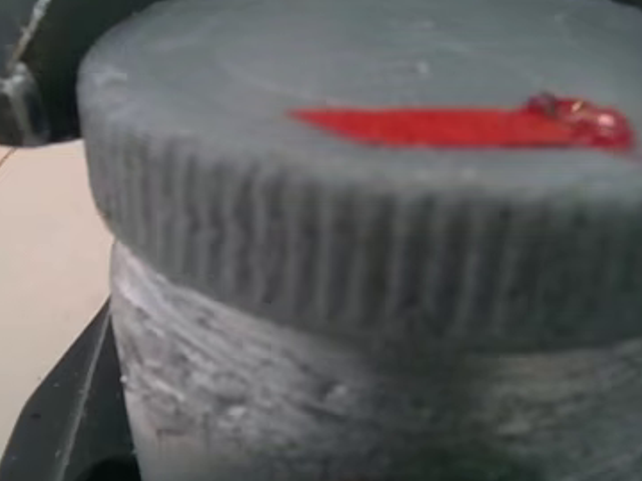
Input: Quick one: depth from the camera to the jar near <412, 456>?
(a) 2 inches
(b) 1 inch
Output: a
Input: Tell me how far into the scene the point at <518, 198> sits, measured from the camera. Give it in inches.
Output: 2 inches
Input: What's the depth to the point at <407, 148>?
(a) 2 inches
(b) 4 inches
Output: a
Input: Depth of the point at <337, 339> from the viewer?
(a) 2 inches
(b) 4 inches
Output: a
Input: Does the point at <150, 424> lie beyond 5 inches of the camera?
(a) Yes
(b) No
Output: b
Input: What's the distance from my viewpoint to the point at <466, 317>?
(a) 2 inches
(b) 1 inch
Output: a
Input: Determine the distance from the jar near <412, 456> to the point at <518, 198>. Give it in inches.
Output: 1 inch
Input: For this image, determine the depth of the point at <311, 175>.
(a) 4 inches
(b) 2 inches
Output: b
